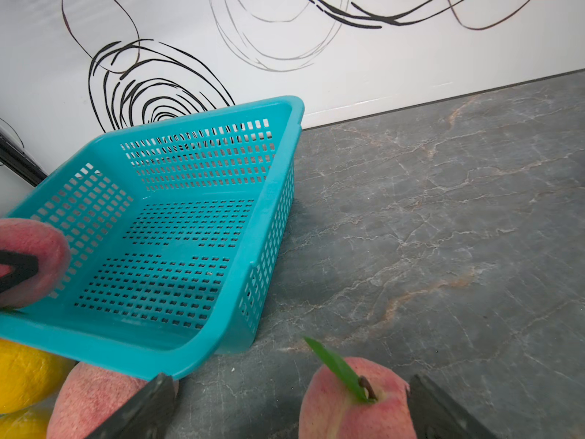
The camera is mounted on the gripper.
> What depth direction, closer to the camera or farther from it, takes the turquoise basket near (168, 202) to the green leaf?
closer
> Pretend the robot grabs the turquoise basket near (168, 202) and brings it to the green leaf. Does the gripper carry it left or right in the frame?
right
> As seen in the frame, should the green leaf be carried up or down to reach the turquoise basket near (168, 202)?
up
